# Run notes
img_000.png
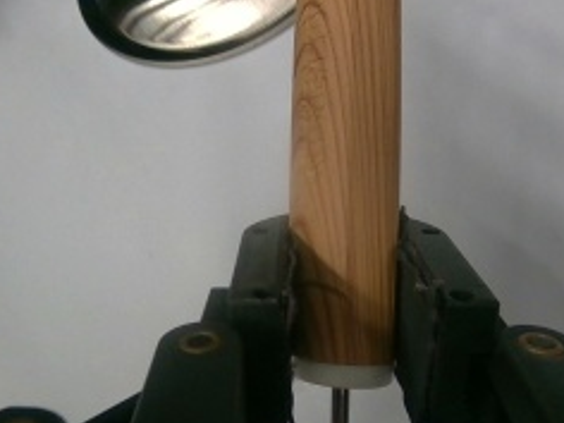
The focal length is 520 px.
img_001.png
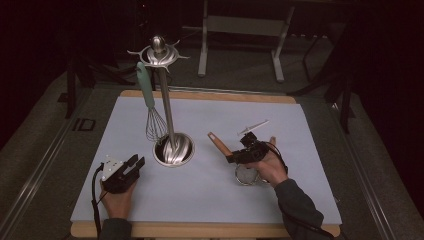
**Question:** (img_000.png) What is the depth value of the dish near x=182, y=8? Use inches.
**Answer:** 9.3 inches

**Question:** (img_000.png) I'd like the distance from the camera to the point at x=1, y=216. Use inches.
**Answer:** 9.2 inches

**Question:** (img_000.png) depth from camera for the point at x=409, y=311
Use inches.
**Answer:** 3.4 inches

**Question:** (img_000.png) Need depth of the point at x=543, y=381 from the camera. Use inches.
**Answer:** 2.5 inches

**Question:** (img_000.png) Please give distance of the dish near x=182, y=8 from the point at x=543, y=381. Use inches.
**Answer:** 8.7 inches

